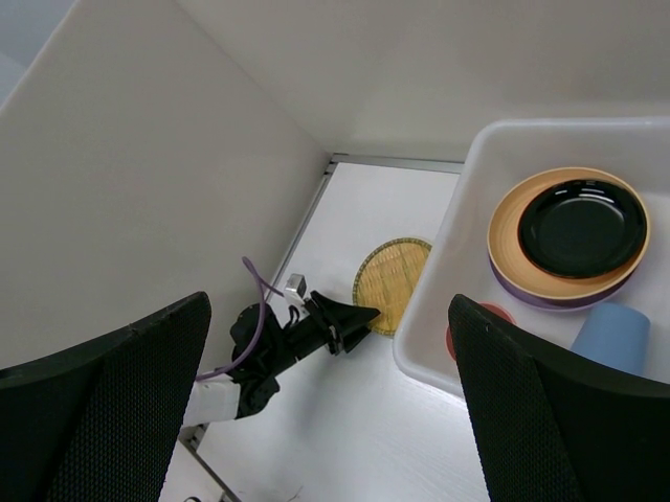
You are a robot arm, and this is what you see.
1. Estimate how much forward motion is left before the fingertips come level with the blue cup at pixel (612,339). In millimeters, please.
139 millimeters
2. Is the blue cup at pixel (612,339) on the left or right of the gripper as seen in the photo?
Right
